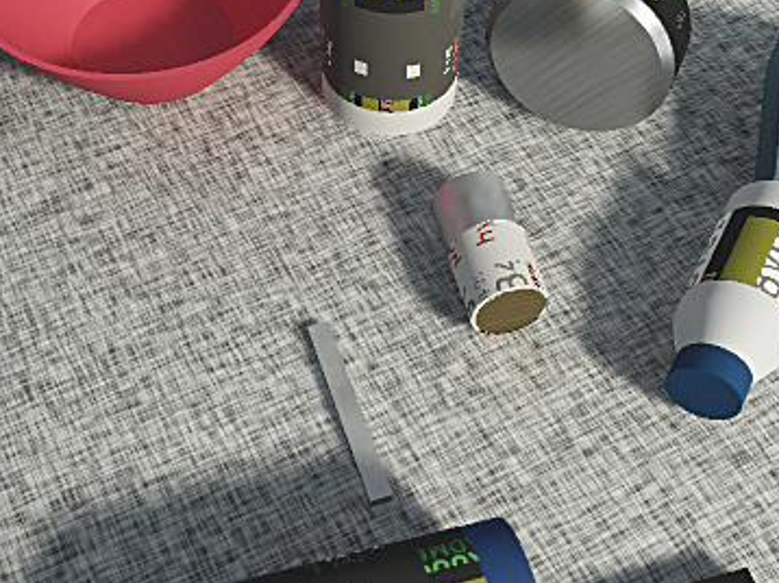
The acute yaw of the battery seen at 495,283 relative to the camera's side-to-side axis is 76°.
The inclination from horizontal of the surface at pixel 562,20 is 90°.
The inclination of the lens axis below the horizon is 54°.
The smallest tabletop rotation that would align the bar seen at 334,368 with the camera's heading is 21°.
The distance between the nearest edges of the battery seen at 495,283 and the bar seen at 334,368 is 5.4 centimeters.
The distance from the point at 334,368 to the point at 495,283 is 7.2 centimeters.
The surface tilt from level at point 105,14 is 1°.
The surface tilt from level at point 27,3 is 52°.
